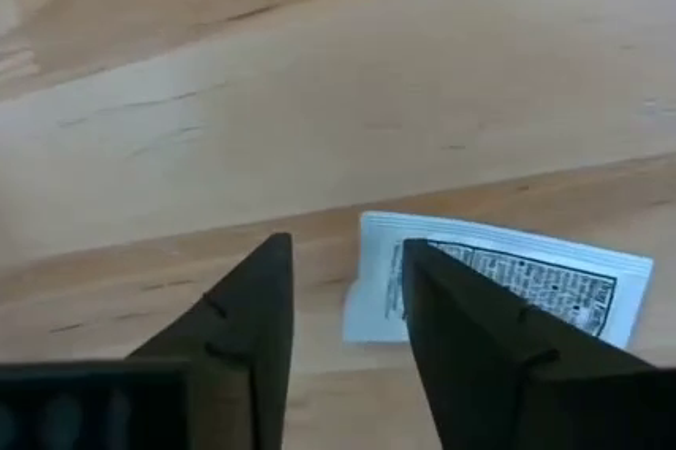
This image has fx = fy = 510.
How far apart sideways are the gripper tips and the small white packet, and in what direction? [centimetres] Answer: 5.8 centimeters to the right.
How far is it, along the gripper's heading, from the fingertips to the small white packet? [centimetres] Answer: 1.3 centimeters.
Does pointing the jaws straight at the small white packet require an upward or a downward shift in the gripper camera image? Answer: Down.
